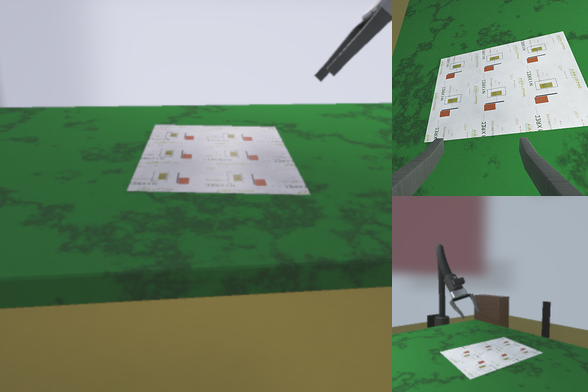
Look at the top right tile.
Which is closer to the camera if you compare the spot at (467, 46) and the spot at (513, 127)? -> It's the spot at (513, 127).
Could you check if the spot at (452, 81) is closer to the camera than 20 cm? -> no
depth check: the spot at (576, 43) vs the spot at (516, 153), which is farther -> My answer is the spot at (576, 43).
